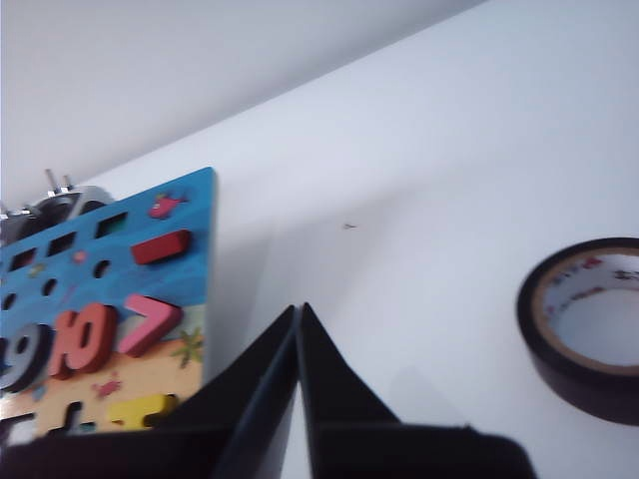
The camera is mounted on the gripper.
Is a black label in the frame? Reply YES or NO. NO
